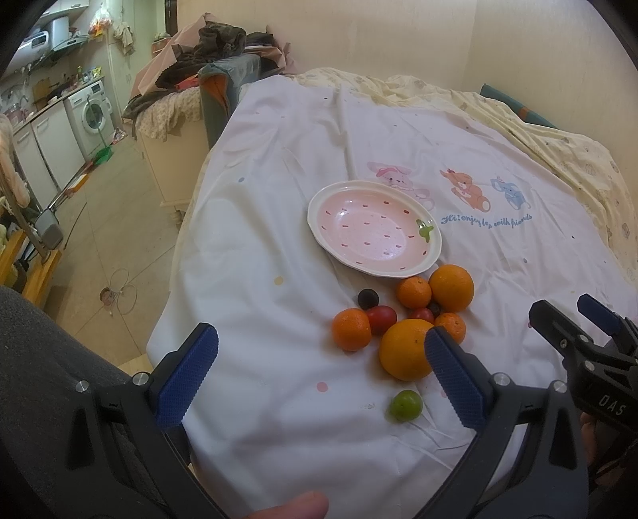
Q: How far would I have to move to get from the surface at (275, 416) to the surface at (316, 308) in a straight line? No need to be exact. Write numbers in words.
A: One hundred twenty-one millimetres.
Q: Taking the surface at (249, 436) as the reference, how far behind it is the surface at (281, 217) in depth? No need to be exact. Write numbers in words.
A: One hundred seventy-two millimetres.
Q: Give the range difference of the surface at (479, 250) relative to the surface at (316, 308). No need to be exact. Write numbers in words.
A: Eighty-two millimetres.
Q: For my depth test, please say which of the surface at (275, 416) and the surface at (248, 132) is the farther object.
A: The surface at (248, 132).
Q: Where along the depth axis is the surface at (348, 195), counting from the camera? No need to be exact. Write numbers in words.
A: Three hundred ninety-three millimetres.
